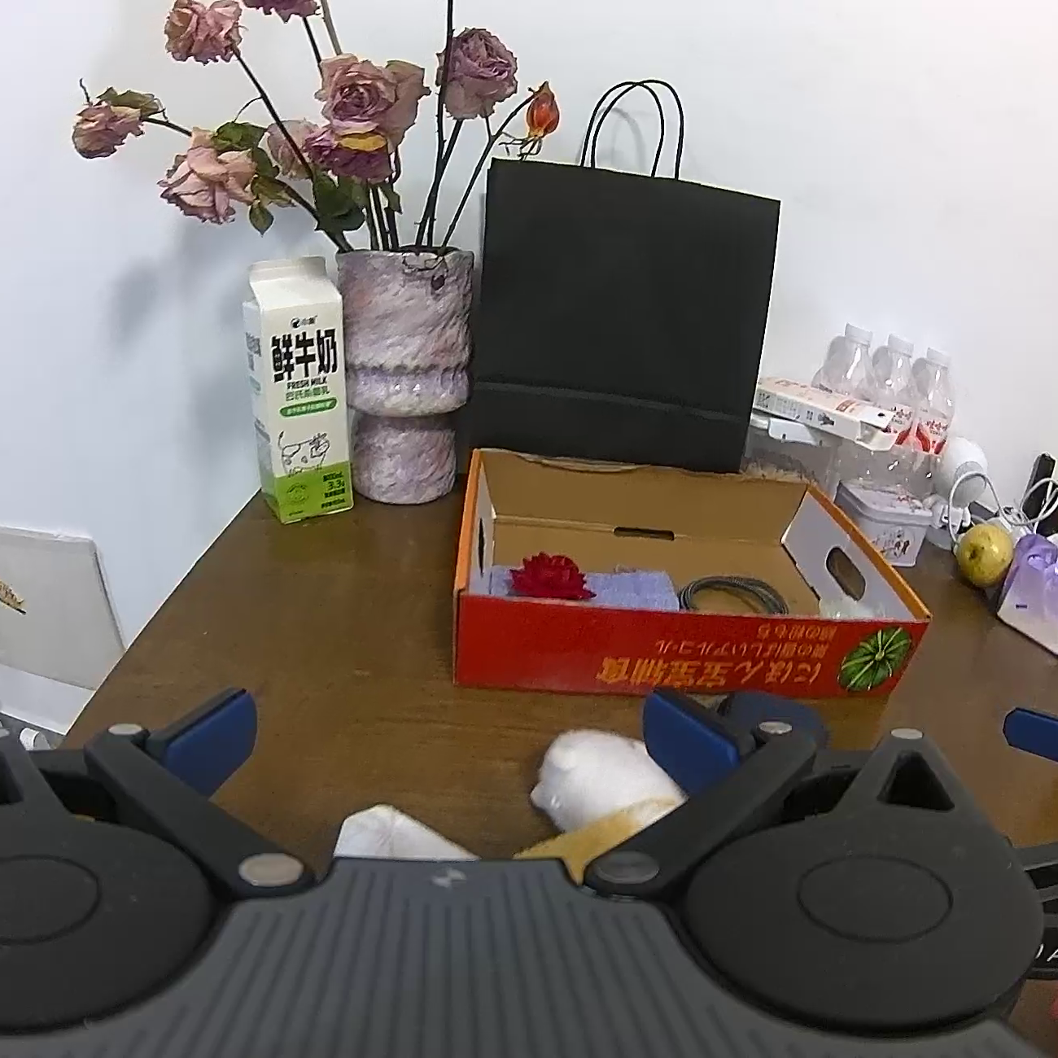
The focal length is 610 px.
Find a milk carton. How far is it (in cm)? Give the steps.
Pixel: (296, 391)
Opposite edges: (252, 394), (345, 385)
Size in the image = √((345 - 252)² + (394 - 385)²) = 93 px
Actual size ≈ 8.1 cm
Distance from the camera = focal length × actual size / size in the image = 610 × 8.1 / 93 = 53.1 cm
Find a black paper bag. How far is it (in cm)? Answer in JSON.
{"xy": [623, 318], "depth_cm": 47.8}
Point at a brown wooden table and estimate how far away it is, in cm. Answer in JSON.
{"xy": [323, 618], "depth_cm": 42.5}
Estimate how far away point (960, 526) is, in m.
0.566
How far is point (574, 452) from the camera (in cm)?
53.6
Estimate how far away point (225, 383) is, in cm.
66.4
